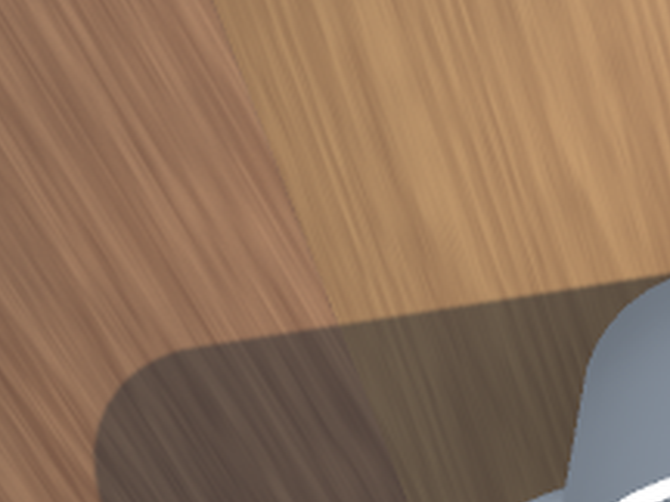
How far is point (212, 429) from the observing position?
0.986 ft

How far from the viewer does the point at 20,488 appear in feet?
1.060

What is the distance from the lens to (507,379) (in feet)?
0.903

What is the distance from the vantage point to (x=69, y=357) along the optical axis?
11.97 inches
